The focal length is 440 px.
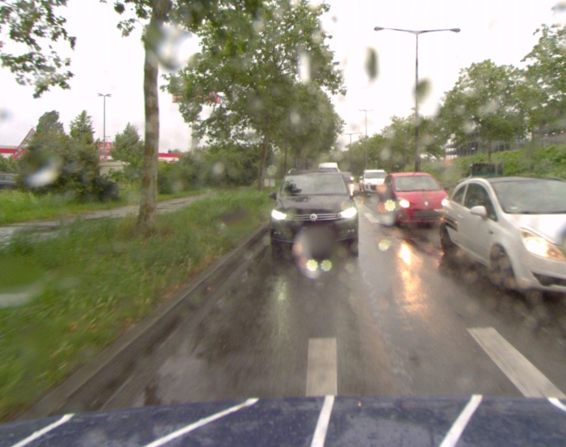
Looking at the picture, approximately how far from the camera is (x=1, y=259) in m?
6.51

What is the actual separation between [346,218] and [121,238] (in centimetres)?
446

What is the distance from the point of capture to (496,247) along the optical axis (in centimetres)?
520

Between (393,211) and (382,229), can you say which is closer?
(393,211)

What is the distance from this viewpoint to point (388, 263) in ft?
25.3

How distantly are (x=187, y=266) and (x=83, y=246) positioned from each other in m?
2.81

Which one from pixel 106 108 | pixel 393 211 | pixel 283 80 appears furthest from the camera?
pixel 106 108

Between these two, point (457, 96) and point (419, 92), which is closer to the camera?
point (419, 92)

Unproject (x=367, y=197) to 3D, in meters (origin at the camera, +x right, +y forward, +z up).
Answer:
(5.41, 26.81, 1.67)

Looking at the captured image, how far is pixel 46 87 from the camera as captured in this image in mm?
10990

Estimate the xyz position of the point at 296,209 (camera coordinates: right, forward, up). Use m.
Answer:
(0.30, 8.35, 0.29)

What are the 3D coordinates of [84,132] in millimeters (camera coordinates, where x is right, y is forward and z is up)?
(-14920, 34742, 7145)

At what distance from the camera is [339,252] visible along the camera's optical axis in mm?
8973

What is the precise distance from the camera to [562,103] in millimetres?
23654

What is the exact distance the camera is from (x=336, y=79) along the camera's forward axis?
24.3 metres

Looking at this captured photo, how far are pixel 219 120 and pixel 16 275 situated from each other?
1932 cm

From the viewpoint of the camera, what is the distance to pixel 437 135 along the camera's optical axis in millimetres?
63569

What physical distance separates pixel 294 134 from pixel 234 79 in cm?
1792

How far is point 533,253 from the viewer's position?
459cm

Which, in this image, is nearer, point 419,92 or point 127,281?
point 127,281

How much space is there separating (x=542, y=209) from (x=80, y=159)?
19.6m

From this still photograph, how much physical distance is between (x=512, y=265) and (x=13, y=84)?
11.2m

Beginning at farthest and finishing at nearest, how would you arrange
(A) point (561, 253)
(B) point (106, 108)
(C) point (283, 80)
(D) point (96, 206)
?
(B) point (106, 108)
(C) point (283, 80)
(D) point (96, 206)
(A) point (561, 253)
